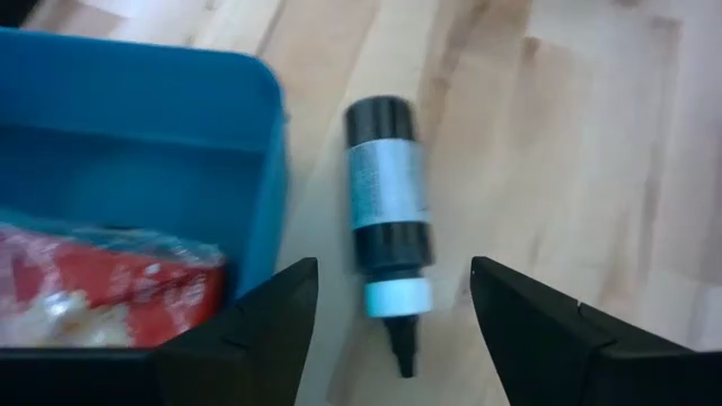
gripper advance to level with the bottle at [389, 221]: 4.0 cm
